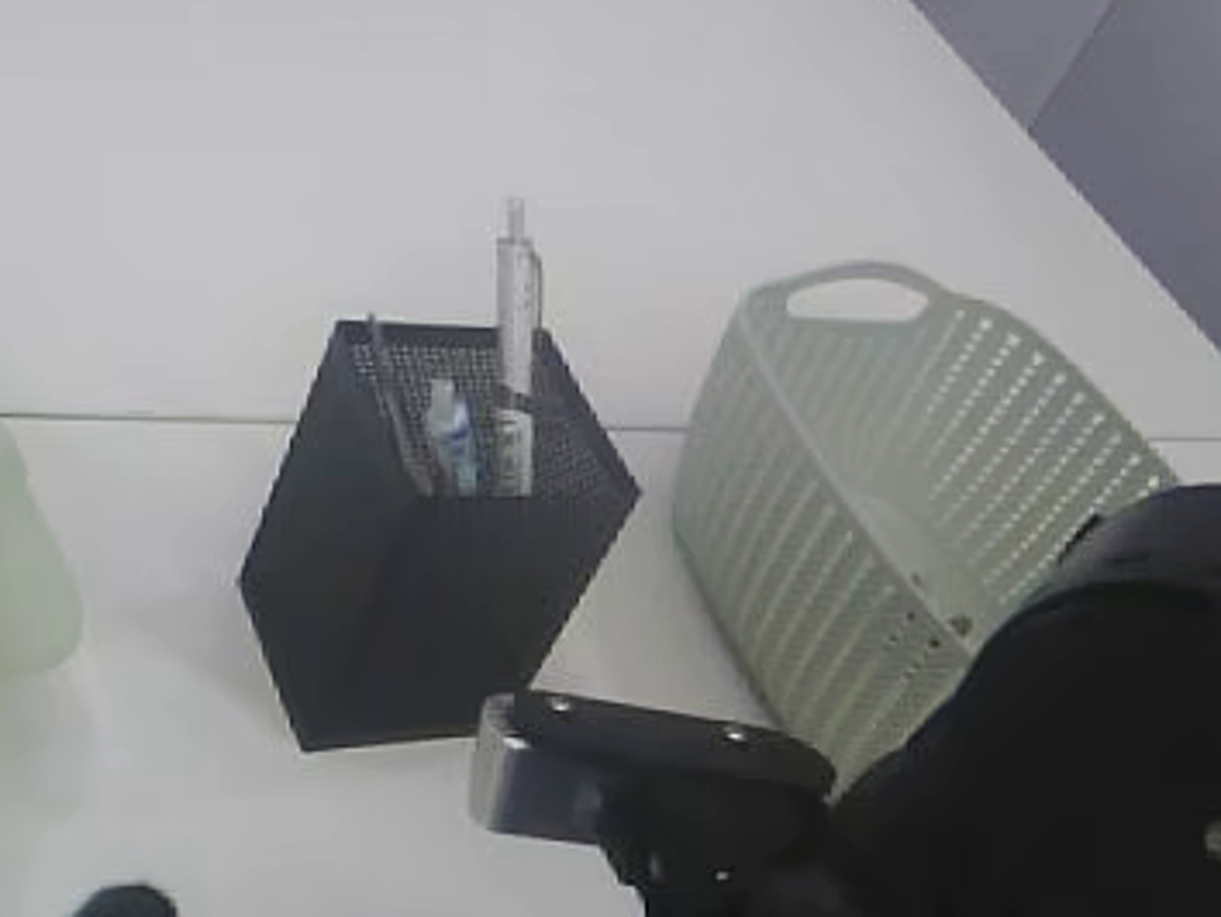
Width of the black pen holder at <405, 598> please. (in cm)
9.4

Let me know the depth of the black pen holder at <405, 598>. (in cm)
46.2

